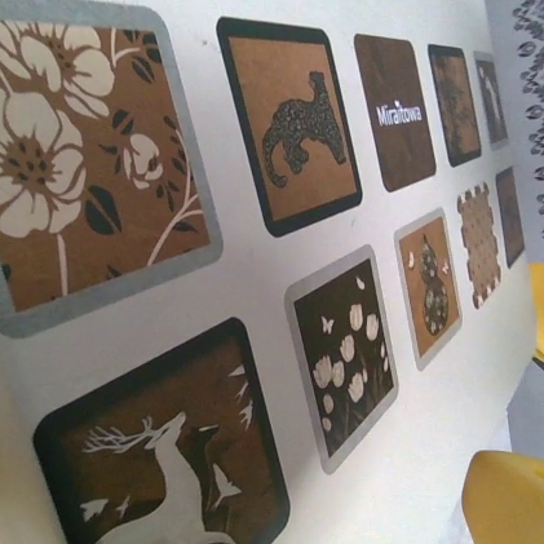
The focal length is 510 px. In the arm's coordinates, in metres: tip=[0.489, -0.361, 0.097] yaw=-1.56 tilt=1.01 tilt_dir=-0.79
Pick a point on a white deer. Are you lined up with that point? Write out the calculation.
White deer: at (180, 502)
Going straight down, the gripper lands at: (197, 471)
Error right in the picture ≈ -0.003 m
Error up in the picture ≈ -0.005 m
Picture right, in the arm's axes = (cos(yaw), sin(yaw)) = (cos(-1.56), sin(-1.56)) = (0.011, -1.000)
Picture up, in the arm's axes = (-sin(yaw), cos(yaw)) = (1.000, 0.011)
Move = error right × picture right + error up × picture up = -0.003 × (0.011, -1.000) + (-0.005) × (1.000, 0.011) = (-0.005, 0.003) m
Goal = tip + move = (0.489, -0.361) + (-0.005, 0.003) = (0.484, -0.358) m
Distance to move = √((-0.005)² + 0.003²) = 0.006 m
Lined up (within 0.02 m)? 0.006 < 0.02, so yes
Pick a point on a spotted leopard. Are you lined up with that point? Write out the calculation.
Spotted leopard: at (293, 123)
Going straight down, the gripper lands at: (197, 471)
Error right in the picture ≈ 0.027 m
Error up in the picture ≈ 0.079 m
Picture right, in the arm's axes = (cos(yaw), sin(yaw)) = (cos(-1.56), sin(-1.56)) = (0.011, -1.000)
Picture up, in the arm's axes = (-sin(yaw), cos(yaw)) = (1.000, 0.011)
Move = error right × picture right + error up × picture up = 0.027 × (0.011, -1.000) + 0.079 × (1.000, 0.011) = (0.079, -0.026) m
Goal = tip + move = (0.489, -0.361) + (0.079, -0.026) = (0.568, -0.387) m
Distance to move = √(0.079² + (-0.026)²) = 0.083 m
Lined up (within 0.02 m)? 0.083 ≥ 0.02, so no
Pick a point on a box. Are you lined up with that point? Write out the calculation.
Box: at (410, 491)
Going straight down, the gripper lands at: (197, 471)
Error right in the picture ≈ 0.085 m
Error up in the picture ≈ -0.016 m
Picture right, in the arm's axes = (cos(yaw), sin(yaw)) = (cos(-1.56), sin(-1.56)) = (0.011, -1.000)
Picture up, in the arm's axes = (-sin(yaw), cos(yaw)) = (1.000, 0.011)
Move = error right × picture right + error up × picture up = 0.085 × (0.011, -1.000) + (-0.016) × (1.000, 0.011) = (-0.015, -0.085) m
Goal = tip + move = (0.489, -0.361) + (-0.015, -0.085) = (0.474, -0.446) m
Distance to move = √((-0.015)² + (-0.085)²) = 0.086 m
Lined up (within 0.02 m)? 0.086 ≥ 0.02, so no
